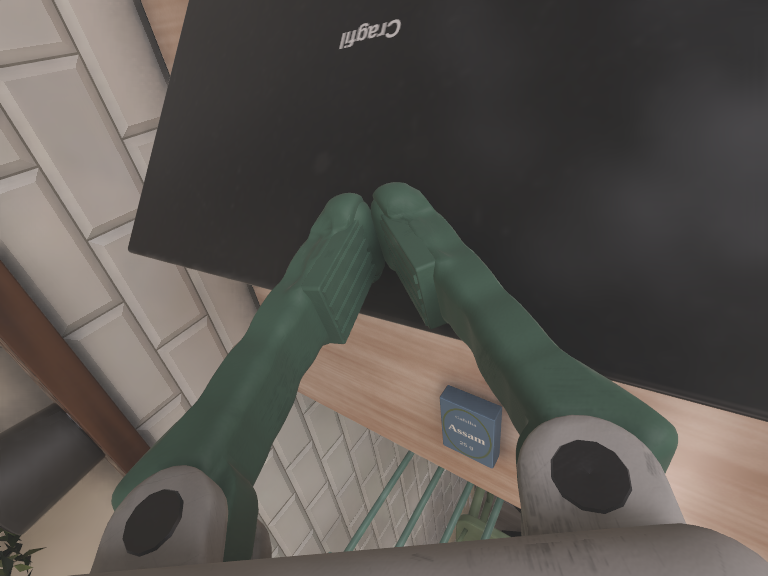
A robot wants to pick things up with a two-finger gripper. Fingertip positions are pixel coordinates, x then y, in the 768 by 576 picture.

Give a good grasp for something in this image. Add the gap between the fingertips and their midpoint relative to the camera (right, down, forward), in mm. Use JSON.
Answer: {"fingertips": [[436, 407], [513, 447]], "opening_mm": 89, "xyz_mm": [96, 149, 437]}

